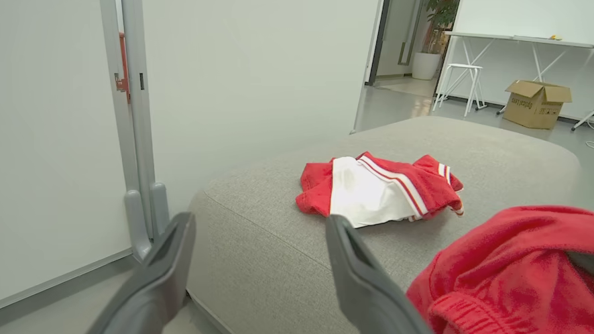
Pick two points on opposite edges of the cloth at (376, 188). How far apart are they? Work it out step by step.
True span ~ 22.2 cm
Opposite edges: (298, 197), (457, 179)
Span in the image = sqrt((457 - 298)**2 + (197 - 179)**2) = 160 px
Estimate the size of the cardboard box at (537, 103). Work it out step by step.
True span ~ 34.8 cm
Opposite edges: (535, 127), (540, 82)
Span in the image = sqrt((540 - 535)**2 + (127 - 82)**2) = 45 px
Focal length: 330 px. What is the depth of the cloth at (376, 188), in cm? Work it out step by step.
Distance from the camera = focal length * true span / span in the image = 330 * 22.2 / 160 = 45.8 cm
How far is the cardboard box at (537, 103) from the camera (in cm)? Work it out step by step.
Distance from the camera = focal length * true span / span in the image = 330 * 34.8 / 45 = 255.2 cm
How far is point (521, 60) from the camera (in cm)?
290.6
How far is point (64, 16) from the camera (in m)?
0.575
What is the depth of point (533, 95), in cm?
251.1
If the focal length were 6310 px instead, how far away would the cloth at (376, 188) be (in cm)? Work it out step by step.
Distance from the camera = focal length * true span / span in the image = 6310 * 22.2 / 160 = 875.5 cm
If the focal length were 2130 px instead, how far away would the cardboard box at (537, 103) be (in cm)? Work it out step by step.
Distance from the camera = focal length * true span / span in the image = 2130 * 34.8 / 45 = 1647.2 cm
